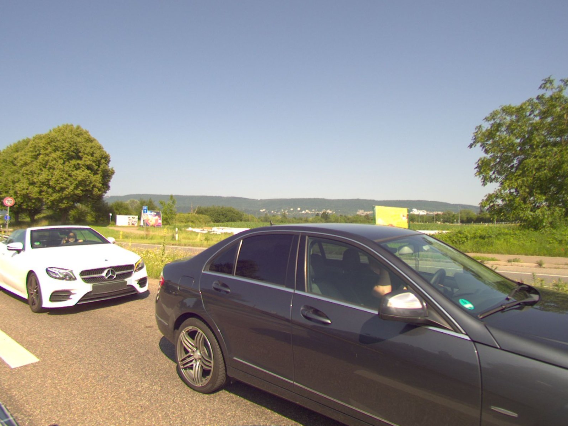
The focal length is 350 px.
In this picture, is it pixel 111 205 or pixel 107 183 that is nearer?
pixel 107 183

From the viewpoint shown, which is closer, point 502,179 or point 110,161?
point 502,179

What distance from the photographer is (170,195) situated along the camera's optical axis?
228 feet

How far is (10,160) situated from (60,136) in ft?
54.7

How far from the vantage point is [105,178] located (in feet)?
186

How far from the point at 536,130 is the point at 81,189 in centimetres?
5310

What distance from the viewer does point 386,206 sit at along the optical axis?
25630mm

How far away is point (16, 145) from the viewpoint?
62.1 m

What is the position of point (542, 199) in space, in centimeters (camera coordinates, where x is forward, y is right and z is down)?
(2113, 1453, -74)

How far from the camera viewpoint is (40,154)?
5034cm

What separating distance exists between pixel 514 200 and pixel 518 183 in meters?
3.07

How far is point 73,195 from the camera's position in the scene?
50.8 meters

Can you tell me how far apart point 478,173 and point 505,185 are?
6.02 m

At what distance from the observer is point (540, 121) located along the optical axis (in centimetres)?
2282

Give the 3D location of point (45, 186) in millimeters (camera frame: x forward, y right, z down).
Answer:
(47517, -33624, -3602)

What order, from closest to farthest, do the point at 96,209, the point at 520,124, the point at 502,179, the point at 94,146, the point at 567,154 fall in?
the point at 567,154 → the point at 520,124 → the point at 502,179 → the point at 94,146 → the point at 96,209

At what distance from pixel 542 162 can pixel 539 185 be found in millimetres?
1328

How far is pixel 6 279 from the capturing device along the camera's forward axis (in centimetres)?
632

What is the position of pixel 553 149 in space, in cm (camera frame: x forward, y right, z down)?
(2156, 1545, -353)

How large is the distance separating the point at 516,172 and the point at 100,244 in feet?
81.1

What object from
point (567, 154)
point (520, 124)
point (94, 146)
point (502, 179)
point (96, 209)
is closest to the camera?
point (567, 154)

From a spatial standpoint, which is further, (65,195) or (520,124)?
(65,195)

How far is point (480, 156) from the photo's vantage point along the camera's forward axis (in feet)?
78.5
